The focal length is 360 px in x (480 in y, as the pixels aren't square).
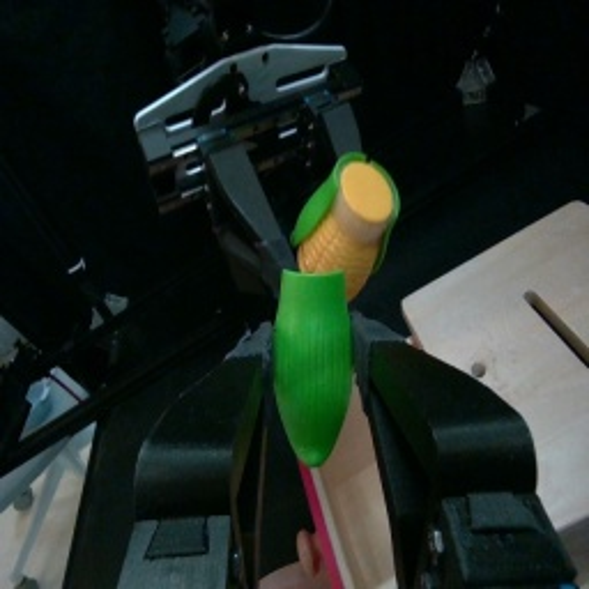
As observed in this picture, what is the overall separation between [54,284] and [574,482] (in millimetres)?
744

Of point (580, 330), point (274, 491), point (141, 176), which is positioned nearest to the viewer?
point (580, 330)

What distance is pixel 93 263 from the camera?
64.9cm

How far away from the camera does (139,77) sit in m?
0.551

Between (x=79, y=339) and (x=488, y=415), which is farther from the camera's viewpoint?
(x=79, y=339)

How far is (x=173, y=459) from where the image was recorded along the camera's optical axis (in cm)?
7.2

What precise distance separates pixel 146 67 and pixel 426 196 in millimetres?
443

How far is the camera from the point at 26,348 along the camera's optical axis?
2.234 ft

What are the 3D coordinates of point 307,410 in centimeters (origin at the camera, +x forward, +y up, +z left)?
(12.7, -3.0, -0.5)

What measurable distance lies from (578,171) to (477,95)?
0.768 feet

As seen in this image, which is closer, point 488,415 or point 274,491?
point 488,415

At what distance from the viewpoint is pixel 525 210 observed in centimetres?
42.8

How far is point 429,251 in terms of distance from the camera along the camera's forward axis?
17.83 inches

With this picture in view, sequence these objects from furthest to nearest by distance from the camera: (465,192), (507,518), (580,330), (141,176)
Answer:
1. (141,176)
2. (465,192)
3. (580,330)
4. (507,518)

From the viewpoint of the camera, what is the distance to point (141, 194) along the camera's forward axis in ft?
2.032

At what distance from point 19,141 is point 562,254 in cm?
69.6

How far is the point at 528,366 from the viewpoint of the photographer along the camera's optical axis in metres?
0.210

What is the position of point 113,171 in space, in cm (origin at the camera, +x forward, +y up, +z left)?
(59.5, 15.4, 29.9)

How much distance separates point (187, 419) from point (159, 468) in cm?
1.1

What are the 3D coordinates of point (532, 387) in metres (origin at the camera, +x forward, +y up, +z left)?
(0.202, -0.039, -0.135)

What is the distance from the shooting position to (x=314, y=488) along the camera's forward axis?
233 mm

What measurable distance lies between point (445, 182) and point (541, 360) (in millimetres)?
328
